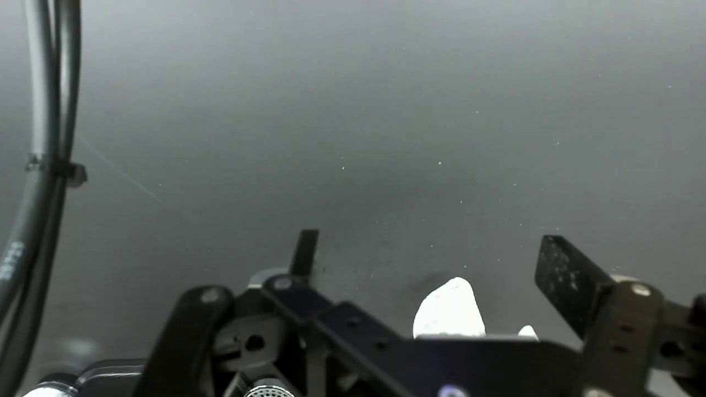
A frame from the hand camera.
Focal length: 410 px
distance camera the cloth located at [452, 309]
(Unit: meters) 0.442 m
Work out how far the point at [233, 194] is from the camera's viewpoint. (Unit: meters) 0.525 m
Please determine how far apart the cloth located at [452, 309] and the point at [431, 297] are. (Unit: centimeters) 4.4 cm
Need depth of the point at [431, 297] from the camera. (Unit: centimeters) 48.3 cm
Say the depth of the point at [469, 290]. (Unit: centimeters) 47.4 cm
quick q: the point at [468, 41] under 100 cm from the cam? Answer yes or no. yes
